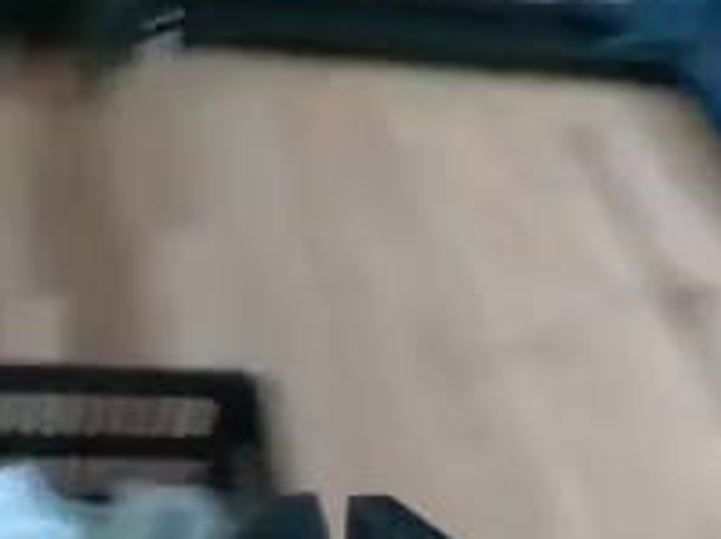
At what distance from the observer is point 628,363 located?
1.651 ft

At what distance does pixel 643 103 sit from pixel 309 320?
0.314 m

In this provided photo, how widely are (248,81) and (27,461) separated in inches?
12.68

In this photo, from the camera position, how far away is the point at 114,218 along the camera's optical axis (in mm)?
507

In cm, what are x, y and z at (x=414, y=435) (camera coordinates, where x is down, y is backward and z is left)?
(6.3, -44.0, -1.9)

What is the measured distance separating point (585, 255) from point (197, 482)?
25.8 centimetres

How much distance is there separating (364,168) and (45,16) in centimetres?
19.1

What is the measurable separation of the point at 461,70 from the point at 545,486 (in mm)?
327

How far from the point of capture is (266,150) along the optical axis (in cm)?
58.1

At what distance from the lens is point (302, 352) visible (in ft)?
1.521

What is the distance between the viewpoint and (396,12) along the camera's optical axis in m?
0.710

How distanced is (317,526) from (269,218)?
0.439 meters

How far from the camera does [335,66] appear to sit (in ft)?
2.192

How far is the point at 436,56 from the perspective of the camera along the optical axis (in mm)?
690

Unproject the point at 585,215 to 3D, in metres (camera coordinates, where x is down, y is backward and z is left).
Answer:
(-0.026, -0.593, -0.108)

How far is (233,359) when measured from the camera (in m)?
0.451

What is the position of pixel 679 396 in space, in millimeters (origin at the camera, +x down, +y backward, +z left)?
(53, -495, -129)

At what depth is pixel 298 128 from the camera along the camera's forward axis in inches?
23.77
